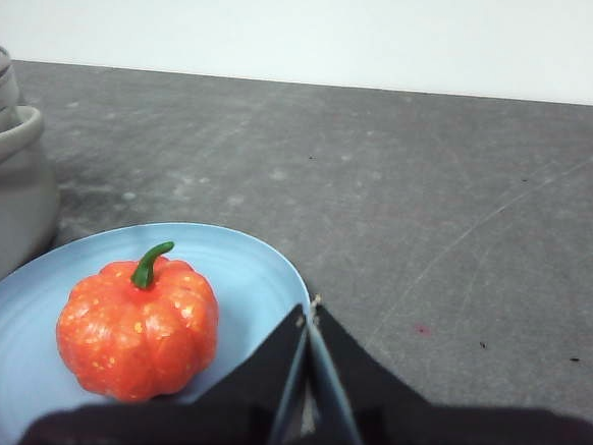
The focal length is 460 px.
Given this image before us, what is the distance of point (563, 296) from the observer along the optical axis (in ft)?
1.03

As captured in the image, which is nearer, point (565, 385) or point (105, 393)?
point (105, 393)

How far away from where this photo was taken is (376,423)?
0.06 m

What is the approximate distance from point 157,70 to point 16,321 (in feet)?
2.08

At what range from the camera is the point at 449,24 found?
661 mm

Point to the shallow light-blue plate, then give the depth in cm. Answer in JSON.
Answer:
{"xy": [36, 331], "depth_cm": 29.1}

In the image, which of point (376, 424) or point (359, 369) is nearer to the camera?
point (376, 424)

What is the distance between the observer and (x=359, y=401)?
0.256ft

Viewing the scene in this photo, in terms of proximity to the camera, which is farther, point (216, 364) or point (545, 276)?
point (545, 276)

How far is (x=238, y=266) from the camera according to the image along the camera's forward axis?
33.4 cm

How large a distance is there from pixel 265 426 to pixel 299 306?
6.7cm

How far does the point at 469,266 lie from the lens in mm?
344

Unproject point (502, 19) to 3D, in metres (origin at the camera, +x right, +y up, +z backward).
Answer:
(0.287, 0.282, -0.637)

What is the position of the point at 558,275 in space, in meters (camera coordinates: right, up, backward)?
(0.193, -0.039, -0.334)

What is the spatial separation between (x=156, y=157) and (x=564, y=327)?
0.42 m

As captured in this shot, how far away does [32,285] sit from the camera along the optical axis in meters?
0.31

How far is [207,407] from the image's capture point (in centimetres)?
5.7

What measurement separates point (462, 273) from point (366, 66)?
0.48 meters
